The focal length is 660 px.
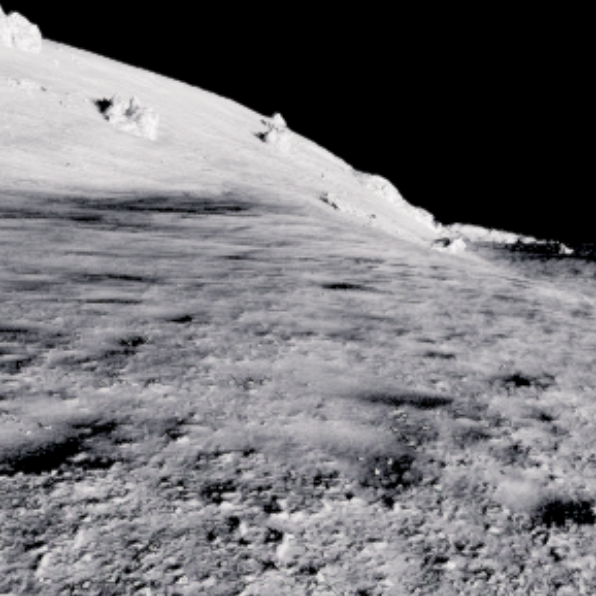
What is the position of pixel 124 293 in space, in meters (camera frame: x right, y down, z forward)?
(-2.35, -0.08, 8.98)

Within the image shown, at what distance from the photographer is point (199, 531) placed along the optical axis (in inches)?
131

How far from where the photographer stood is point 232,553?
3187mm

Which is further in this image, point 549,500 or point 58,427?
point 549,500

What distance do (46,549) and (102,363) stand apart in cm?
288

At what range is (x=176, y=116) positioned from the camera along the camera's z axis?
2943 inches

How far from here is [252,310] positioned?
916 cm

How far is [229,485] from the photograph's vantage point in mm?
3860

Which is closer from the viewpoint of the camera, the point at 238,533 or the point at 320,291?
the point at 238,533

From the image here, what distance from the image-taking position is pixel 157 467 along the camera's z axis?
3.93m

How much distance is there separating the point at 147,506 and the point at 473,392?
14.4 feet

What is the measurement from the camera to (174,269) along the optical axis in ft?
39.2

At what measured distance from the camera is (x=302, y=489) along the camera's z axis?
3969 millimetres

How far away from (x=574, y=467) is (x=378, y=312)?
5.70 meters

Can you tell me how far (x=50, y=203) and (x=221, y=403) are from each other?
74.6 ft

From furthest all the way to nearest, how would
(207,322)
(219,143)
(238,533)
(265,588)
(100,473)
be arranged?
(219,143) → (207,322) → (100,473) → (238,533) → (265,588)

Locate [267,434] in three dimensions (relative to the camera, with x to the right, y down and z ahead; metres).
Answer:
(-0.22, 0.95, 4.74)

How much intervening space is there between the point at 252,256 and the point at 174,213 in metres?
11.6

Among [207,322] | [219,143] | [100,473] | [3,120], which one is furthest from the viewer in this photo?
[219,143]

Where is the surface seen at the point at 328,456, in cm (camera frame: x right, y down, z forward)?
(21, 105, 453)

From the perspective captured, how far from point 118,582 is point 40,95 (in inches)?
2507

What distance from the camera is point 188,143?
65511mm

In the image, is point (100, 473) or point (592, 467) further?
point (592, 467)
